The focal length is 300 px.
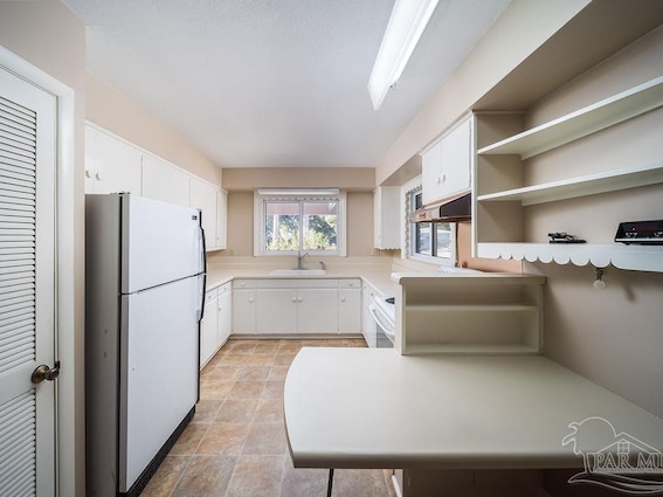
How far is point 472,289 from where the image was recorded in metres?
1.62

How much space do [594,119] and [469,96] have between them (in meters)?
0.63

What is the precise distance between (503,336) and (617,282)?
60cm

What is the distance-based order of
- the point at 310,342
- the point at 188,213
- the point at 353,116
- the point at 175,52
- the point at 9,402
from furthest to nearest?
the point at 310,342, the point at 353,116, the point at 188,213, the point at 175,52, the point at 9,402

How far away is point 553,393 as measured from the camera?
1.17m

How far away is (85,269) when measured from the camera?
1.51 meters

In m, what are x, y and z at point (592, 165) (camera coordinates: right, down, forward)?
(1.03, -0.33, 1.23)

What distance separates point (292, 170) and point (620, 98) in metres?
3.62

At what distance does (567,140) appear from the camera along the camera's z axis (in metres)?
1.31

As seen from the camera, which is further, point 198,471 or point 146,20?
point 198,471

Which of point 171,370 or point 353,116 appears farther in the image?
point 353,116

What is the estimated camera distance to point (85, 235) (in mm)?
1513

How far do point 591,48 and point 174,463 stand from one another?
288 centimetres

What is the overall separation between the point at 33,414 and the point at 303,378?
3.57 ft

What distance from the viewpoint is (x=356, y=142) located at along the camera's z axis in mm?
3129

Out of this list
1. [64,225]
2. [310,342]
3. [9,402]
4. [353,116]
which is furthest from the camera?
[310,342]

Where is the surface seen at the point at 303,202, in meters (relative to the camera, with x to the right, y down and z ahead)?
(-0.45, -0.71, 4.61)

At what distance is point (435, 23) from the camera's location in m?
1.38

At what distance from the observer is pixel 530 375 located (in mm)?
1320

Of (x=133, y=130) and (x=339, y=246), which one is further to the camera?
(x=339, y=246)

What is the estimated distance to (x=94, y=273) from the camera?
1.49 metres

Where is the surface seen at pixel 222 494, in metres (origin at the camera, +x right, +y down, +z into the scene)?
(-0.59, 1.33, 1.60)

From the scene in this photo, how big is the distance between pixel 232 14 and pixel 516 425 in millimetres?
1964
